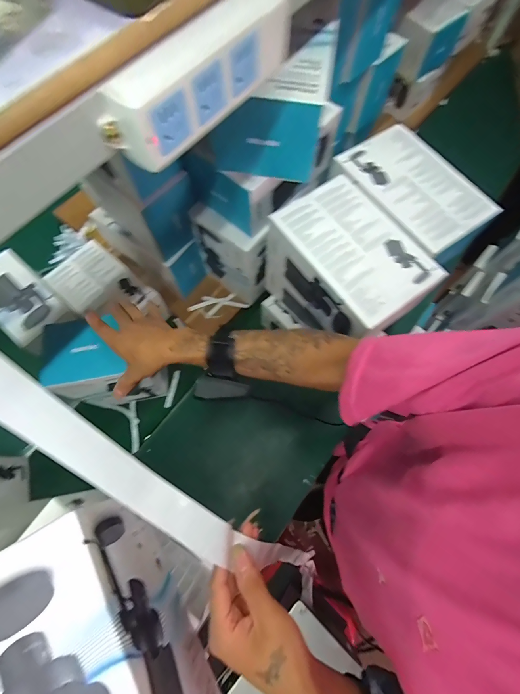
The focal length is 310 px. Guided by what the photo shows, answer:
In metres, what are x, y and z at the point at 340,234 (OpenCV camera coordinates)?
(0.120, -0.168, 0.462)

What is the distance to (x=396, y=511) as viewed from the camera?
0.997ft

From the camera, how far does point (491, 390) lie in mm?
204

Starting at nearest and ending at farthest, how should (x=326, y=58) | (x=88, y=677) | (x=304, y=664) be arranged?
(x=88, y=677)
(x=304, y=664)
(x=326, y=58)

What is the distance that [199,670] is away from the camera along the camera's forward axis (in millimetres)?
305

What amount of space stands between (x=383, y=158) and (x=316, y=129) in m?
0.235

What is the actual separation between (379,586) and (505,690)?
0.167 m

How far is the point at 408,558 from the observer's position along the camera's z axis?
0.267 metres

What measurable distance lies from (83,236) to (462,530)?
960mm

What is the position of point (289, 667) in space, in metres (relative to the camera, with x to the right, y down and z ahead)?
(0.024, 0.259, 0.251)

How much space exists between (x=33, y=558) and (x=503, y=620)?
32.1cm

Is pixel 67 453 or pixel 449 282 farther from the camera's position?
pixel 449 282

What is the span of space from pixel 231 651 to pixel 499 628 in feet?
0.659

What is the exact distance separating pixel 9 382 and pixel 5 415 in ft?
0.074

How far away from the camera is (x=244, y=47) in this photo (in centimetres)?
23.7

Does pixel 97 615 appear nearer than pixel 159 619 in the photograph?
Yes

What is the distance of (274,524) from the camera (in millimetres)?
635

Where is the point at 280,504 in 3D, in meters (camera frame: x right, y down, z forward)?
(0.043, 0.331, 0.652)

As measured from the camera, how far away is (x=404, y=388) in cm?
26.7

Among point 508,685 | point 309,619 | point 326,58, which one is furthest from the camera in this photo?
point 309,619

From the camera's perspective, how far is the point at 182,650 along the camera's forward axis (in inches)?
11.68

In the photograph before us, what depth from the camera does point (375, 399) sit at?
0.294 m
